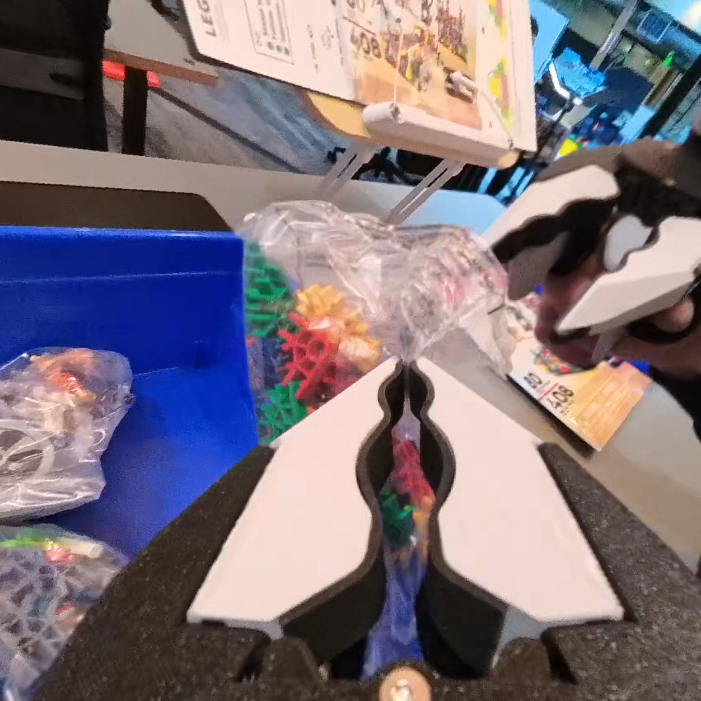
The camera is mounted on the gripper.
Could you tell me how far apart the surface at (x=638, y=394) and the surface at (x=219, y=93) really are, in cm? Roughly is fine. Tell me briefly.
Roughly 372 centimeters in a straight line.
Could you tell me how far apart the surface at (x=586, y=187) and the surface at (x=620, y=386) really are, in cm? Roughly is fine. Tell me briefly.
Roughly 42 centimeters in a straight line.
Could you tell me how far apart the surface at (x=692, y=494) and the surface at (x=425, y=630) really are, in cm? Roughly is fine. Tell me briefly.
Roughly 46 centimeters in a straight line.
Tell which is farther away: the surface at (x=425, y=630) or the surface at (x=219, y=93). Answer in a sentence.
The surface at (x=219, y=93) is further away.
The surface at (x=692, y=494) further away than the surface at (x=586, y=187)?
yes
